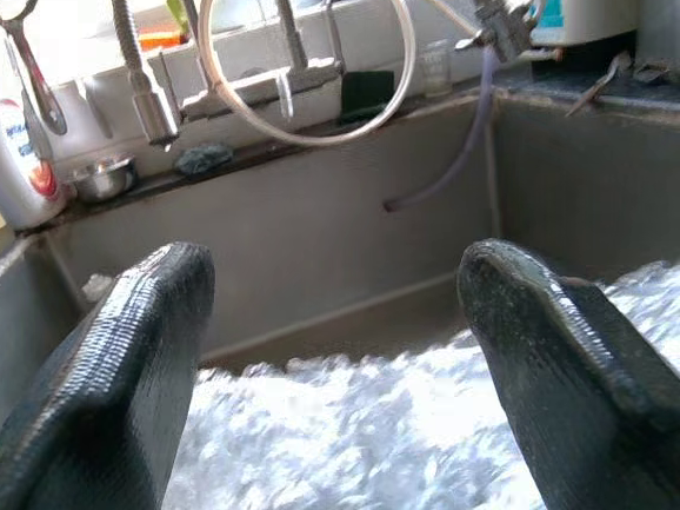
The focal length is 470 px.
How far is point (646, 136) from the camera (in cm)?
35.5
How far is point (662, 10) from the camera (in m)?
0.380
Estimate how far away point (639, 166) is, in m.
0.368
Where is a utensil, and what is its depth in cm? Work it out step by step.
Location: (104, 179)
Edge pixels: (76, 190), (134, 167)
Apparent span = √((134 − 76)² + (190 − 167)²) = 62 px
Real span ≈ 6.6 cm
Distance from the camera = focal length × real span / apparent span = 470 × 6.6 / 62 = 50.0 cm
